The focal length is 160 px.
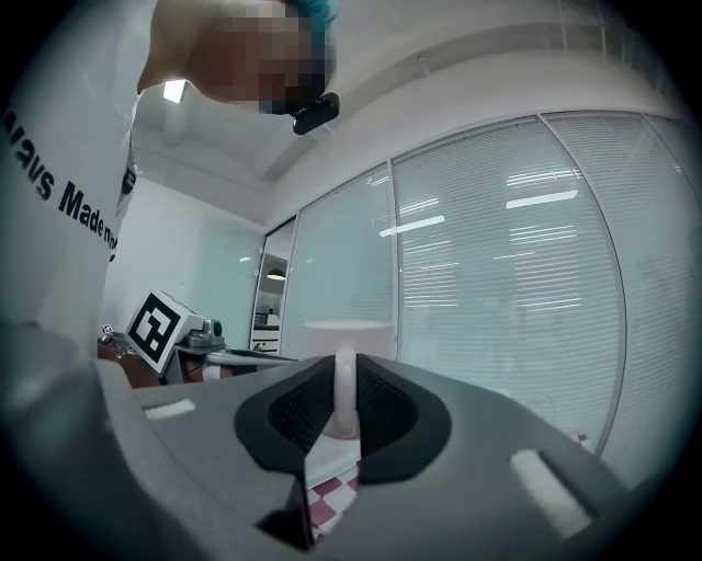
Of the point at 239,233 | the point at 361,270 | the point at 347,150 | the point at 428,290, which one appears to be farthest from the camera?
the point at 239,233

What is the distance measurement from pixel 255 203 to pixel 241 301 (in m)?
1.730

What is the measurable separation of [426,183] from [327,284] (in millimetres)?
1101

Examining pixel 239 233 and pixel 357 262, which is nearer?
pixel 357 262

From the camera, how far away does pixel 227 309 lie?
2.124 meters

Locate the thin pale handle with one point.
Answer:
(344, 393)

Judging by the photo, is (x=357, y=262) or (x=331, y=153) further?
(x=331, y=153)

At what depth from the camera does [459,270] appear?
80.1cm

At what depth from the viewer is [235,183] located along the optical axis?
91.80 inches

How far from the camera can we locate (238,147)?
2147mm

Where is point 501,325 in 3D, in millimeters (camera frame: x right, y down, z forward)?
(703, 231, 606)

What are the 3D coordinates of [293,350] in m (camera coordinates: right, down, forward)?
(-0.595, 0.740, 1.545)

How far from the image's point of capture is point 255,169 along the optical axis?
260.8cm

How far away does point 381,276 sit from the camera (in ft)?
3.660

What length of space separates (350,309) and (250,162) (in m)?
3.314

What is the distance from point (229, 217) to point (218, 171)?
0.937 m

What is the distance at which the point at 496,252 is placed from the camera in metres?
0.674

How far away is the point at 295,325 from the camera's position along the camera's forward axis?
1.589 m
